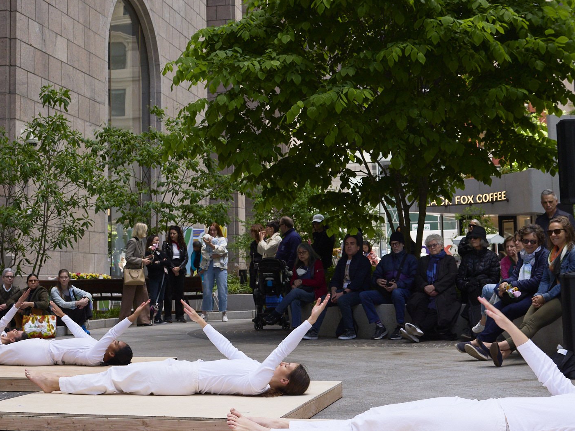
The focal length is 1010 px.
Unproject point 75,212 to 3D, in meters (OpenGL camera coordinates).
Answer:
(-4.94, 0.08, -23.23)

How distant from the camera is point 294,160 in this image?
16.0 m

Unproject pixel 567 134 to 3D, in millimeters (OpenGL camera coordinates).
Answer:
(2719, 801, -10084)

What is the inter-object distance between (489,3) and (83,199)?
989cm

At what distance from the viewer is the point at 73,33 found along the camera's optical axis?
24054mm

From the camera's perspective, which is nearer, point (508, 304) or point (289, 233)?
point (508, 304)

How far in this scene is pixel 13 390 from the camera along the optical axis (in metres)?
9.70

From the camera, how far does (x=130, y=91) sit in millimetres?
29589

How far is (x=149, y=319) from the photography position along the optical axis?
2080cm

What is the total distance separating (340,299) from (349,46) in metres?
3.91

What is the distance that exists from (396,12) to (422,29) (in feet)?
1.46

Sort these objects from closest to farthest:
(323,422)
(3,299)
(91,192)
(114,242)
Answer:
(323,422)
(3,299)
(91,192)
(114,242)

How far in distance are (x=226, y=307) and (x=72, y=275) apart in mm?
3671

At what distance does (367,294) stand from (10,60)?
9824mm

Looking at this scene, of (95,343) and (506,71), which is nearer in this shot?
(95,343)

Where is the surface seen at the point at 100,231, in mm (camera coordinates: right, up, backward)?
(-4801, -419, -25679)

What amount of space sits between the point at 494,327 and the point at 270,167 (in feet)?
17.7

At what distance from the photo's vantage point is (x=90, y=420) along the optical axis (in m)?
7.23

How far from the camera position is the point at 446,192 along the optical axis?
16.9 m

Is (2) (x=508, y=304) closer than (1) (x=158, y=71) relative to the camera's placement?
Yes

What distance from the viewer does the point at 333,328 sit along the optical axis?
15886mm

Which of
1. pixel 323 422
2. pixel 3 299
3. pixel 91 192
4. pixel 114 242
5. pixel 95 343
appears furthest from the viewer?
pixel 114 242

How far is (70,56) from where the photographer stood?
78.1ft
